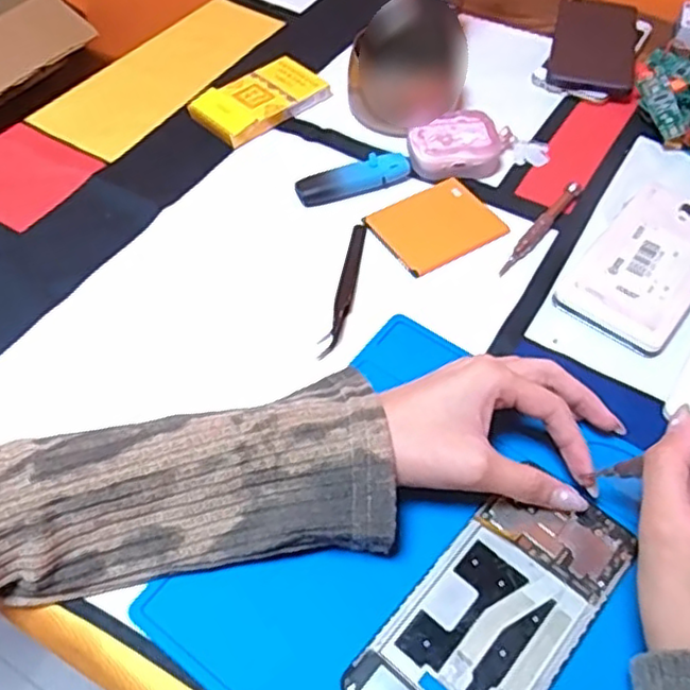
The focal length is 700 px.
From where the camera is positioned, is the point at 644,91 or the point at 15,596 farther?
the point at 644,91

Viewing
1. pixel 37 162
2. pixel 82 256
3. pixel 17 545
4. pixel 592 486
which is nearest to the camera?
pixel 17 545

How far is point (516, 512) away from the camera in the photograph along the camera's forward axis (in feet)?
1.18

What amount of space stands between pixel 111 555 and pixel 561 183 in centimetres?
40.0

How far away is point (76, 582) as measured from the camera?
1.067 ft

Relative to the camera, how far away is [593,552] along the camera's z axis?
1.138ft

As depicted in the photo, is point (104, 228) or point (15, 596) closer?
point (15, 596)

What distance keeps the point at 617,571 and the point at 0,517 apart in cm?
28.8

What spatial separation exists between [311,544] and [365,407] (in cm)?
7.0

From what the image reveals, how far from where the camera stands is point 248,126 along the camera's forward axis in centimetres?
53.9

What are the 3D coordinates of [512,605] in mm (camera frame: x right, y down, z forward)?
(79, 123, 334)

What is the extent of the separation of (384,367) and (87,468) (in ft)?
0.59

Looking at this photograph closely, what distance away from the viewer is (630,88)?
0.58m

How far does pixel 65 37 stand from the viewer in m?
1.01

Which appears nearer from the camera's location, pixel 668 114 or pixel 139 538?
pixel 139 538

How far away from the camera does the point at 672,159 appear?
53.9cm

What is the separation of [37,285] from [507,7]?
19.67 inches

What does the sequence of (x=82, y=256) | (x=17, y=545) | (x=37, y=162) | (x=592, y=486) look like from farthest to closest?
(x=37, y=162) → (x=82, y=256) → (x=592, y=486) → (x=17, y=545)

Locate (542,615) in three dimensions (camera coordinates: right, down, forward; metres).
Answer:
(0.093, 0.127, 0.331)

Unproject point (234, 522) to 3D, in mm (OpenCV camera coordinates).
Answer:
(-53, 85, 335)

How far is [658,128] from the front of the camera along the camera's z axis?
1.793ft

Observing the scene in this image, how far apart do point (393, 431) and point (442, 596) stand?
0.08 m

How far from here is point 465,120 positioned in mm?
521
